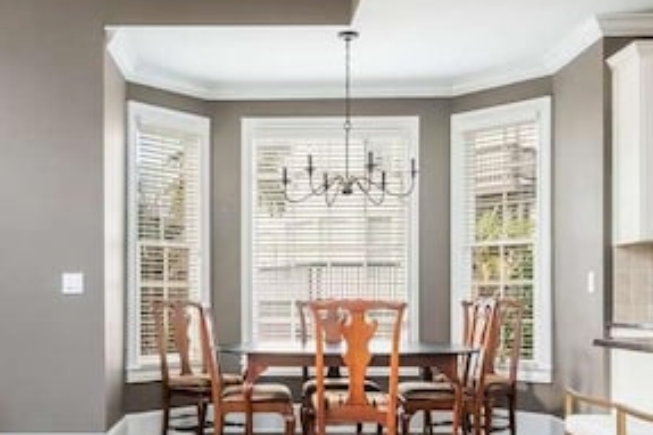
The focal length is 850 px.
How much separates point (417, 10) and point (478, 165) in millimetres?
2019

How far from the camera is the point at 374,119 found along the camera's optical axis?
7.03 m

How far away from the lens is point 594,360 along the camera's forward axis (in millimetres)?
5563

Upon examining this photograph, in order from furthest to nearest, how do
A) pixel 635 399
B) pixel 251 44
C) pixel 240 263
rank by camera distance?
pixel 240 263 > pixel 251 44 > pixel 635 399

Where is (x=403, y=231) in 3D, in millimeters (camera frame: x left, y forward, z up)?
(-616, 7028, -119)

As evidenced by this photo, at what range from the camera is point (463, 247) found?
6.91 m

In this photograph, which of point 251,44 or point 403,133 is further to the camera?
point 403,133

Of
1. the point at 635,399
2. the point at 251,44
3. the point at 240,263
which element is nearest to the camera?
the point at 635,399

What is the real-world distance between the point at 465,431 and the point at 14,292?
3.27 m

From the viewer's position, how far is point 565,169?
20.1 feet

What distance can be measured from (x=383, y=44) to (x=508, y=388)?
8.16ft

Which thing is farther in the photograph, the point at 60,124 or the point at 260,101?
the point at 260,101

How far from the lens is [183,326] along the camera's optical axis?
5.76m

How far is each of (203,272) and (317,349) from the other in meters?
2.36

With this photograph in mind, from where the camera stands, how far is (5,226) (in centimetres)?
507

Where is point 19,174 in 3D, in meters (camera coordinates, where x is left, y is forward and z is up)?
(1.91, 5.10, 0.27)

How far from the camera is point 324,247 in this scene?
275 inches

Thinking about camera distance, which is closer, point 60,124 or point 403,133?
point 60,124

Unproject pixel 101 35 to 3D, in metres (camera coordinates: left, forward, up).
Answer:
(1.41, 5.23, 1.14)

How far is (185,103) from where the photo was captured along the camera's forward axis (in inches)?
263

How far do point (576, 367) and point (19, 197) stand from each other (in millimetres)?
3841

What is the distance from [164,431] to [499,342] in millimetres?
2419

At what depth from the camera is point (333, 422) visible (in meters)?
4.59
